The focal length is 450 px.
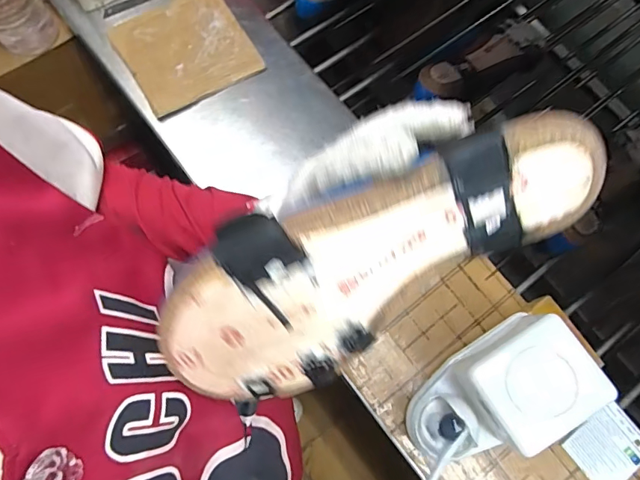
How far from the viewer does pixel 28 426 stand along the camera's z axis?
174mm

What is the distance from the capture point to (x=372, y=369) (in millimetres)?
546

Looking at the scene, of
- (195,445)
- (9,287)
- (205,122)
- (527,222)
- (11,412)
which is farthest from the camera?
(205,122)

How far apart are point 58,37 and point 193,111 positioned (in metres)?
0.333

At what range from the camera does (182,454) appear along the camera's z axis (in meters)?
0.248

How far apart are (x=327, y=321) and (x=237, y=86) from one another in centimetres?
53.0

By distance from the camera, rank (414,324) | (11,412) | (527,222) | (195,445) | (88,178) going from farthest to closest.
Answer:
1. (414,324)
2. (88,178)
3. (195,445)
4. (527,222)
5. (11,412)

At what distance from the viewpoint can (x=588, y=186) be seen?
216 millimetres

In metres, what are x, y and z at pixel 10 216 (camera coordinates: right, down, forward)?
(-0.145, -0.011, 0.211)

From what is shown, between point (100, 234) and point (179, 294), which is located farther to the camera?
point (100, 234)

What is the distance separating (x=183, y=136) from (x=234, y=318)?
508mm

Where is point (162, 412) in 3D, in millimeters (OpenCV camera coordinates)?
(-81, 89, 233)

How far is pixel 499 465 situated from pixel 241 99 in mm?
578

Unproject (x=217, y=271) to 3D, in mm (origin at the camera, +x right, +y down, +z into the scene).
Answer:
(-44, 13, 196)

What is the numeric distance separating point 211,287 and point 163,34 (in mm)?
591

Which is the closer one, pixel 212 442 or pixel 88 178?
pixel 212 442

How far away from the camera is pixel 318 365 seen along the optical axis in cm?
21.8

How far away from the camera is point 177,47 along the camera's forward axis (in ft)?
2.150

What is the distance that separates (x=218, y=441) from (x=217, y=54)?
555 millimetres

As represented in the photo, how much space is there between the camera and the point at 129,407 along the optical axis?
0.216m

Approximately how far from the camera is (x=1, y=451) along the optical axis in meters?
0.164

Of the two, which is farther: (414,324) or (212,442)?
(414,324)

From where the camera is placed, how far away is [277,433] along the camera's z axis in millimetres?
386
